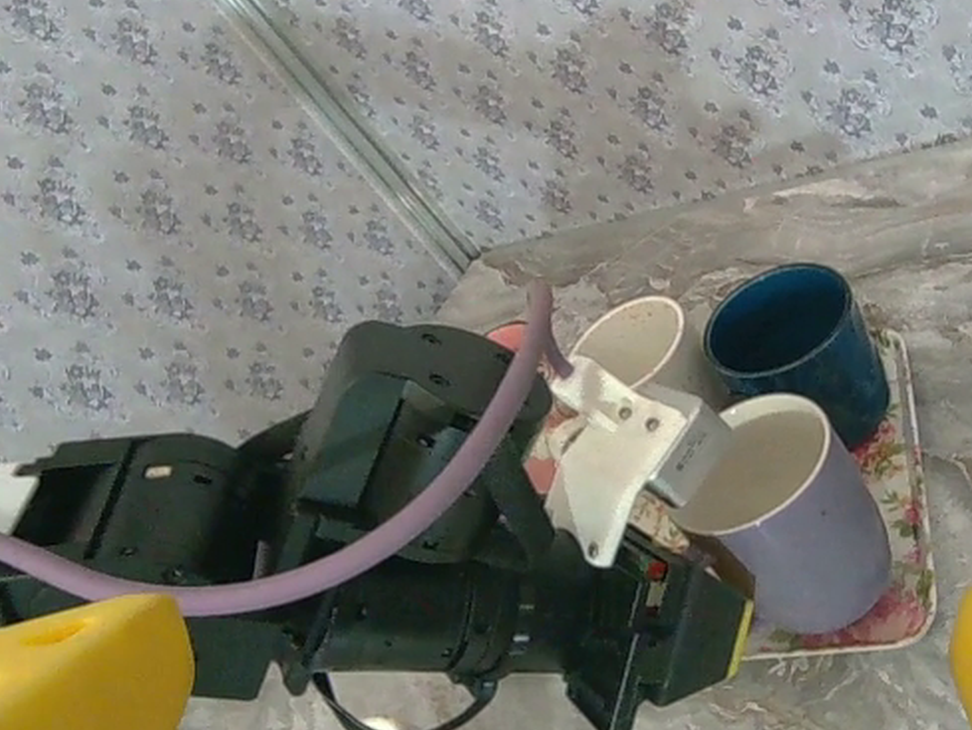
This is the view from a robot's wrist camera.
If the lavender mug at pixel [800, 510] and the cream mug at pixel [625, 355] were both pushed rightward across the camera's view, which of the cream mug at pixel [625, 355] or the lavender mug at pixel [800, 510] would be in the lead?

The lavender mug

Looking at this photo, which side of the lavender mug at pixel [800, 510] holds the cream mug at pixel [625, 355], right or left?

Left

